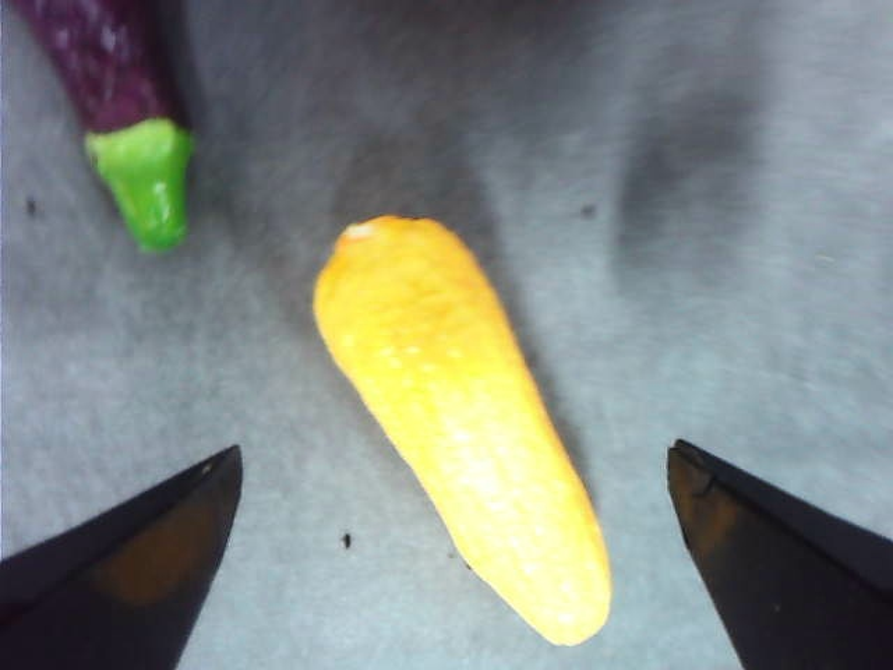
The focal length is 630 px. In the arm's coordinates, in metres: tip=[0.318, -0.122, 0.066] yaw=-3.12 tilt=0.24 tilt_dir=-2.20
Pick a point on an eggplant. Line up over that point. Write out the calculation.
Eggplant: pixel (103, 48)
Spot straight below the gripper: (446, 438)
Gap right in the picture ~ -0.069 m
Gap up in the picture ~ 0.087 m
Picture right, in the arm's axes = (cos(yaw), sin(yaw)) = (cos(-3.12), sin(-3.12)) = (-1.000, -0.022)
Picture up, in the arm's axes = (-sin(yaw), cos(yaw)) = (0.022, -1.000)
Move = gap right * picture right + gap up * picture up = -0.069 * (-1.000, -0.022) + 0.087 * (0.022, -1.000) = (0.071, -0.085) m
New position = tip + move = (0.318, -0.122) + (0.071, -0.085) = (0.389, -0.207) m
Length of the move = sqrt(0.071**2 + (-0.085)**2) = 0.111 m
Lined up before the move (within 0.02 m)? 0.111 >= 0.02, so no
